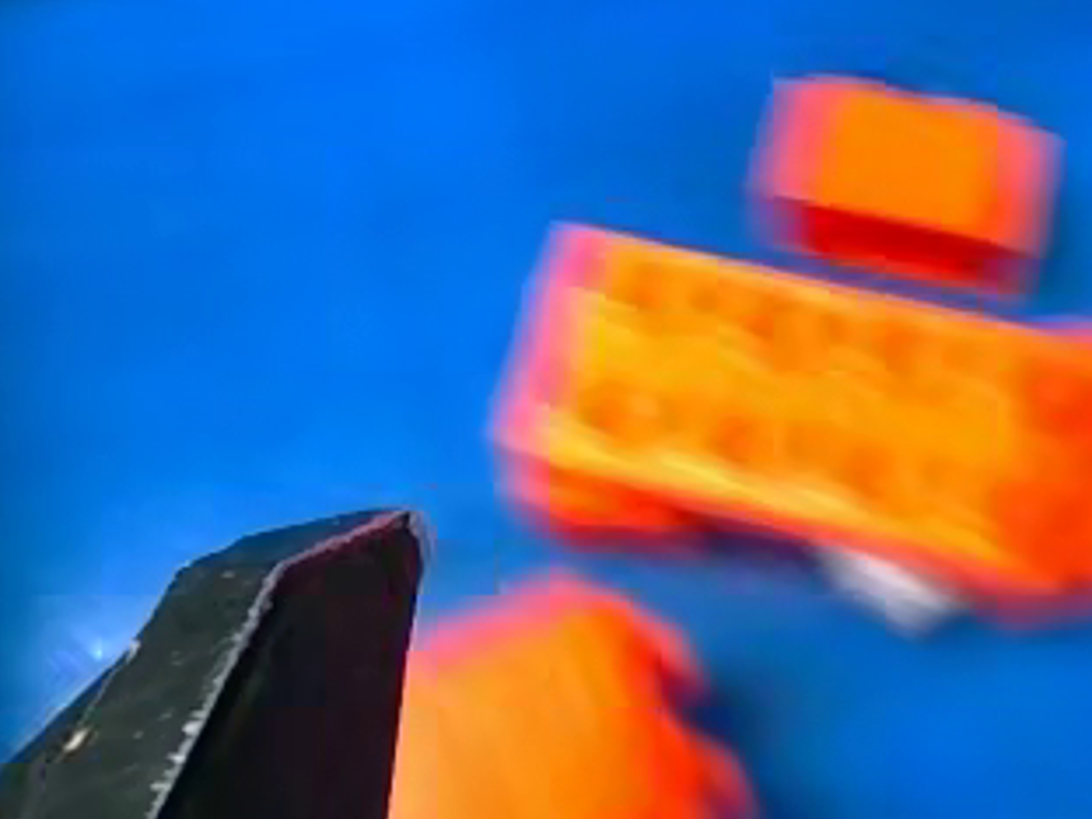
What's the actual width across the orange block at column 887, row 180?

Probably around 2.3 centimeters.

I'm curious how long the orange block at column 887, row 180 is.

I'd put the orange block at column 887, row 180 at 4.2 centimeters.

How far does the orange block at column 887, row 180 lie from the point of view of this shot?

I'd say 17.9 centimeters.

